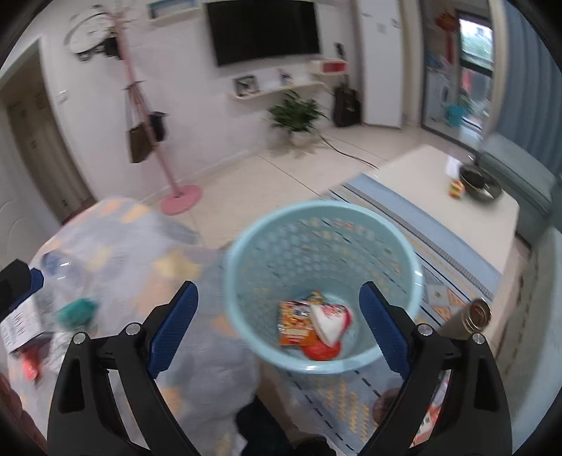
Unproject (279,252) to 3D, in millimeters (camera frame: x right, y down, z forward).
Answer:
(-2, 44, 390)

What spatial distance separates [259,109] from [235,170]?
607 millimetres

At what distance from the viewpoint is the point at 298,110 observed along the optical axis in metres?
1.66

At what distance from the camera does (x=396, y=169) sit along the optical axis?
2.759 ft

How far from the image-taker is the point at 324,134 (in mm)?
2120

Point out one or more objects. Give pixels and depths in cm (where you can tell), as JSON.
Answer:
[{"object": "low white table", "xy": [456, 218], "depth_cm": 59.7}, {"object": "wall-mounted television", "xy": [263, 29]}, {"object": "light blue basket", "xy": [245, 266], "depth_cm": 32.3}, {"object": "blue patterned rug", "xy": [438, 266], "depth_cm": 49.3}, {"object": "pink coat stand", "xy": [144, 114], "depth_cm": 107.2}, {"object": "potted plant", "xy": [297, 114], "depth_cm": 166.7}]

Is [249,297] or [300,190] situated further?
[300,190]

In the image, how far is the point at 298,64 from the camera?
162.6 centimetres

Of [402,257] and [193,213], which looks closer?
[402,257]

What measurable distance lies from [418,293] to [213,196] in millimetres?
1559

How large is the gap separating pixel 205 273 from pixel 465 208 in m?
0.91

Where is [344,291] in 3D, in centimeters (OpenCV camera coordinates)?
(14.3, 14.1, 45.3)

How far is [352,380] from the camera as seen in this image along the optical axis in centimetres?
34.9

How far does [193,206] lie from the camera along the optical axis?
152.9 centimetres

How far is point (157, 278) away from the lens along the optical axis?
189 mm

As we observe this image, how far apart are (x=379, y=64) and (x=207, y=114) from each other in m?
1.83

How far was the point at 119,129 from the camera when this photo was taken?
1.18 meters

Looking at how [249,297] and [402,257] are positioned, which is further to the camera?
[249,297]
